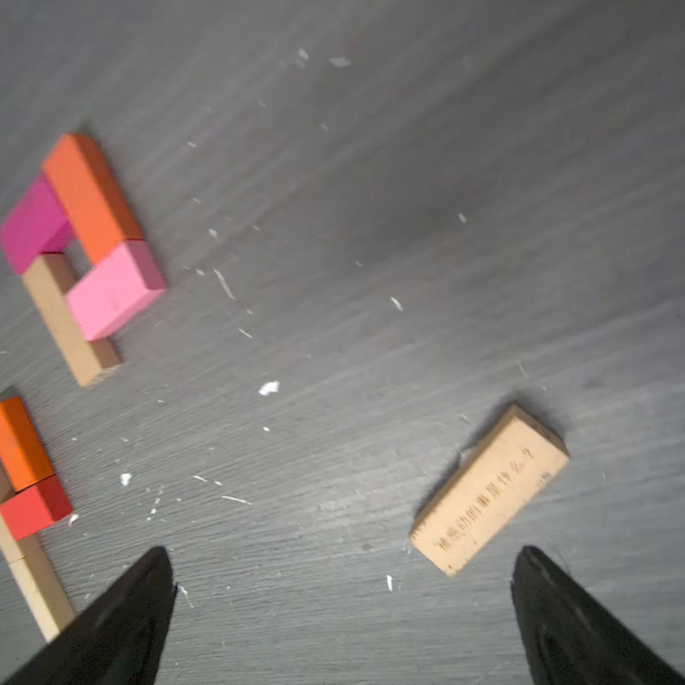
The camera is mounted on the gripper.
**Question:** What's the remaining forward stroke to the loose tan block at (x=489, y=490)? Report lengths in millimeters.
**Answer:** About 56 mm along the axis.

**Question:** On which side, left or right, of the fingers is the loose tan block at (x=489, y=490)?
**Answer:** Easy: right.

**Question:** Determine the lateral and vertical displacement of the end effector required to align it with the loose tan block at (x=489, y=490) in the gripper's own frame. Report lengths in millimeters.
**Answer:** The gripper should go 57 mm to the right and 34 mm down.

